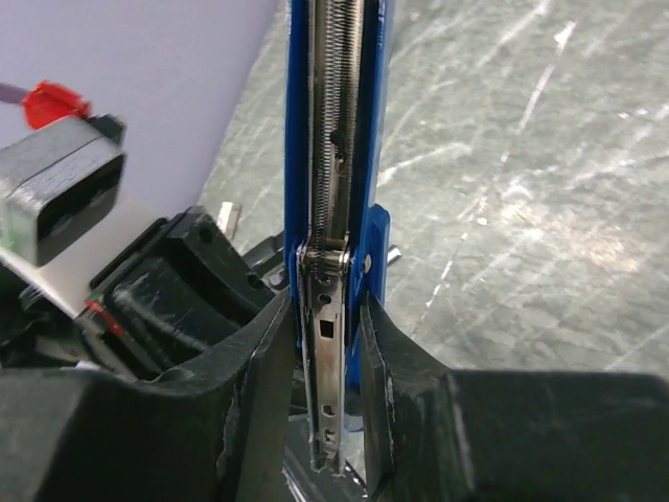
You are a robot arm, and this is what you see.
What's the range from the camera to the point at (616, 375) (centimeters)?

3.4 centimeters

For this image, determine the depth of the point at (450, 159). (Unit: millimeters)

379 millimeters

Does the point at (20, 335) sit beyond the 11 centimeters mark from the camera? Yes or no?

Yes

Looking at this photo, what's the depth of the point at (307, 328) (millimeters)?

132 millimeters

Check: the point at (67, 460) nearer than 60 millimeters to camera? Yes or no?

Yes

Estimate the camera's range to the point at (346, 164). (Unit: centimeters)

10.3 centimeters

